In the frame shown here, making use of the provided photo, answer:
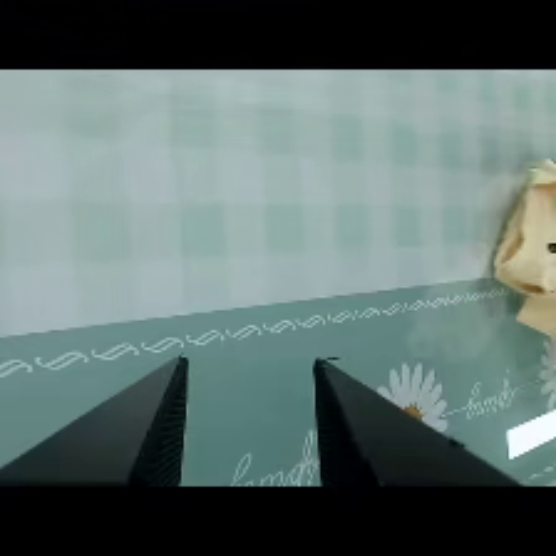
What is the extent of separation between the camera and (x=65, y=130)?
366 mm

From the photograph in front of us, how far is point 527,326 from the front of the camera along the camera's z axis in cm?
69.2

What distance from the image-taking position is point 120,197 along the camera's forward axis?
1.267ft

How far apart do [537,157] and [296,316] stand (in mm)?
427

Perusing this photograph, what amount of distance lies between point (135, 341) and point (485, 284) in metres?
0.413

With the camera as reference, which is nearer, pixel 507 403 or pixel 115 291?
pixel 115 291

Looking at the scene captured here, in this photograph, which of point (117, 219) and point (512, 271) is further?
point (512, 271)

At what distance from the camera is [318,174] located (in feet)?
1.625

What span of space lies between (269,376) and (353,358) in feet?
0.308

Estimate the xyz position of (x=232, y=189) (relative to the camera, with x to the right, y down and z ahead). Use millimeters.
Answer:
(-20, -72, 441)

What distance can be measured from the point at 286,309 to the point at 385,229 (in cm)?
13.9

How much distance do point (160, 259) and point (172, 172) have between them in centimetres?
6.1

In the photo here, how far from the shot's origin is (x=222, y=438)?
0.427 metres

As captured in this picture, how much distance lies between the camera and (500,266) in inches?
25.51

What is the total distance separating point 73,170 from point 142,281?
3.25 inches

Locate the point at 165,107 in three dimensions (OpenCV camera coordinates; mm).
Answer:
(-65, -123, 409)

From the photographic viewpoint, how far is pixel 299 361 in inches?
18.71

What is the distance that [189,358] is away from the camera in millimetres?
413

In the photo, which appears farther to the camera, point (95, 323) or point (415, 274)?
point (415, 274)

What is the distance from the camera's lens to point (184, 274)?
1.355 ft

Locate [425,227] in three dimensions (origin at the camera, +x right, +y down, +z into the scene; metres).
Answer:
(0.162, -0.059, 0.580)
